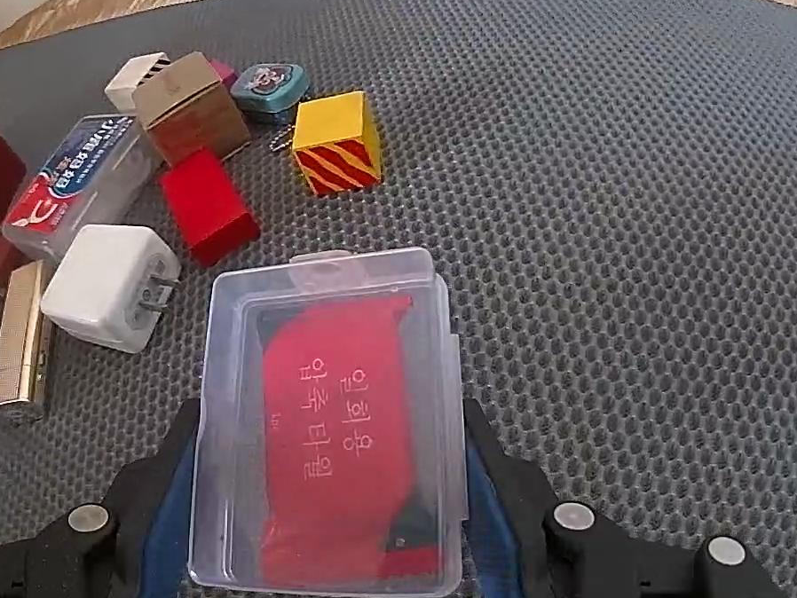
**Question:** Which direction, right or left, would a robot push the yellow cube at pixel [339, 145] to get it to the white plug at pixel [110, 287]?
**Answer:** Left.

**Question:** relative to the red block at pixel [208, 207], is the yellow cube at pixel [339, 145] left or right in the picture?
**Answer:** Right.

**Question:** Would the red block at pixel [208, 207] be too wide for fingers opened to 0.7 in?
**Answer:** Yes.

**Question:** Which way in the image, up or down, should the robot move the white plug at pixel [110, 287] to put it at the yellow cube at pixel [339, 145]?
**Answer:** Up.

